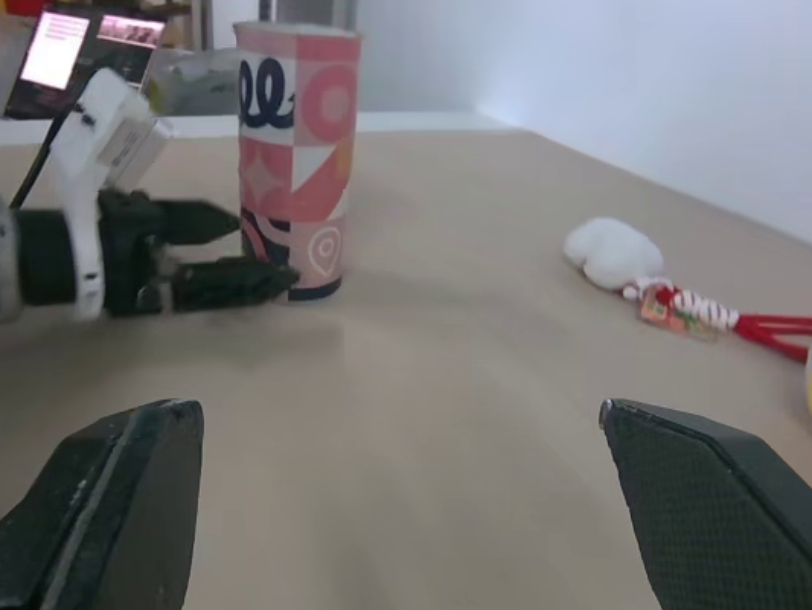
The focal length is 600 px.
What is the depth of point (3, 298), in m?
0.284
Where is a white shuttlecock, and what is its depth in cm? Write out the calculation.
Pixel: (613, 255)
Endpoints: (590, 280), (636, 231)
Apparent size = sqrt((636 - 590)^2 + (280 - 231)^2) = 67 px
Physical size: about 4.6 cm
Depth = focal length * physical size / apparent size = 600 * 4.6 / 67 = 41.2 cm
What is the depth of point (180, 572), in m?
0.084
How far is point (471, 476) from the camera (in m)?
0.255
